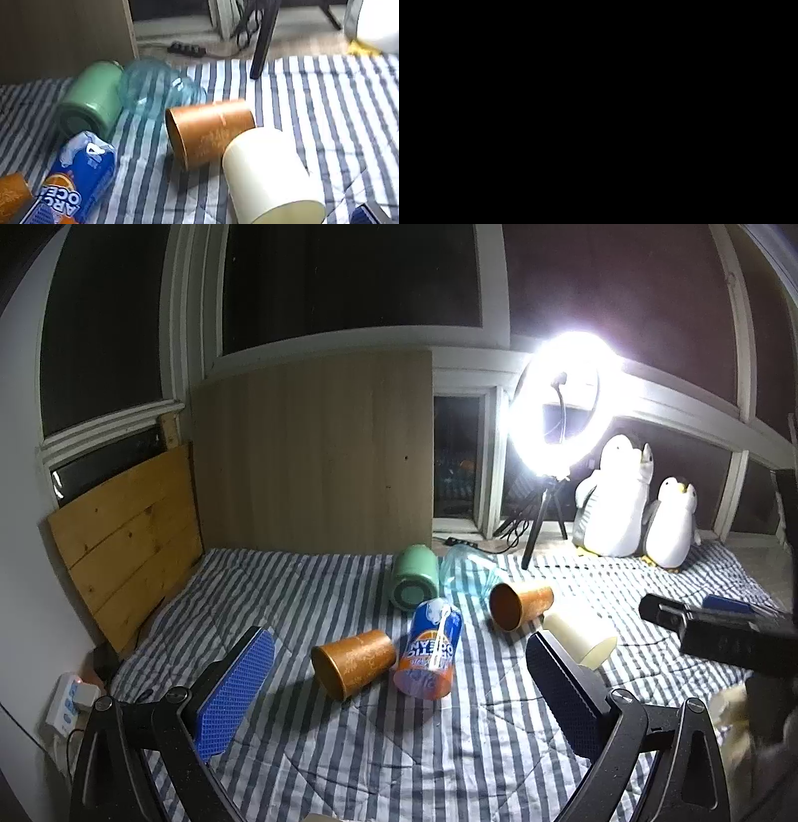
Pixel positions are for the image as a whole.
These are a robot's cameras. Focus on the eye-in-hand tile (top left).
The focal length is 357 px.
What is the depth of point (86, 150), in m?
0.371
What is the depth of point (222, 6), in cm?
62.1
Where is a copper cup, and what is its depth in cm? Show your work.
Location: (207, 133)
Edge pixels: (169, 142), (254, 120)
Span in pixels = √((254 − 169)² + (142 − 120)²) = 88 px
Real span ≈ 9.9 cm
Distance from the camera = focal length × real span ÷ span in pixels = 357 × 9.9 ÷ 88 = 40.2 cm
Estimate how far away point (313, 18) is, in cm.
63.0
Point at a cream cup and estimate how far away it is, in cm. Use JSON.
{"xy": [274, 194], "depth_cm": 28.0}
